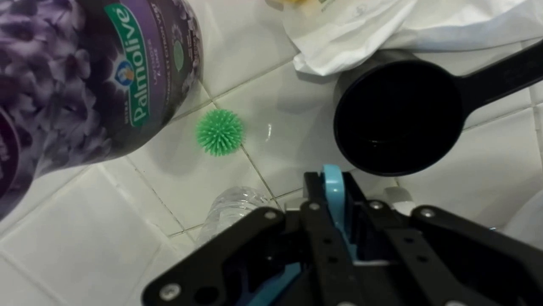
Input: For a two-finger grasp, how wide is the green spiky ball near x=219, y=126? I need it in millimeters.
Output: 37
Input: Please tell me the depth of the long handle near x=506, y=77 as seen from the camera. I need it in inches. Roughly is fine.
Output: 7
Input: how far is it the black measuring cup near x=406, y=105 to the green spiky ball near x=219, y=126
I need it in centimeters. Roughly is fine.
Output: 14
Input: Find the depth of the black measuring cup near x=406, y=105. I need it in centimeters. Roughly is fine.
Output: 23
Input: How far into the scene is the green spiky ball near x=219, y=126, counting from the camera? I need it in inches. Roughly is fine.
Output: 10
